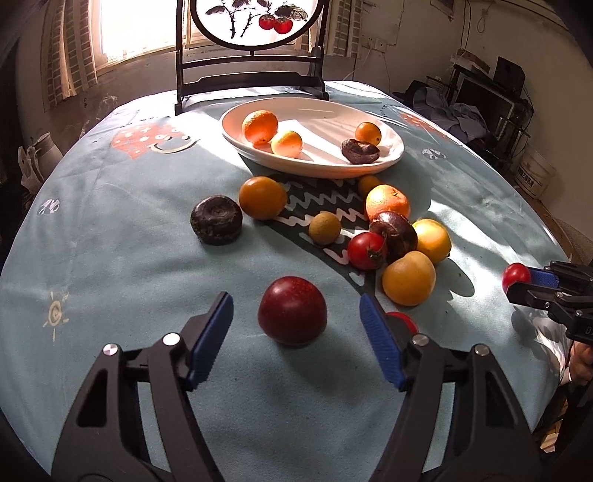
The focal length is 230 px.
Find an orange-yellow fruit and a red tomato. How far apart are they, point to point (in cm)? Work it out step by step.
Orange-yellow fruit: at (260, 126), depth: about 24.9 cm
Red tomato: at (367, 248), depth: about 15.4 cm
Difference across the image: about 16.7 cm
Depth difference = 24.9 - 15.4 = 9.5 cm
Straight-line distance = sqrt(difference across the image^2 + depth difference^2) = sqrt(16.7^2 + 9.5^2) = 19.2 cm
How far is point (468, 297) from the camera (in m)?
0.157
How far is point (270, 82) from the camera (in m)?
0.470
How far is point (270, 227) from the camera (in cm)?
19.6
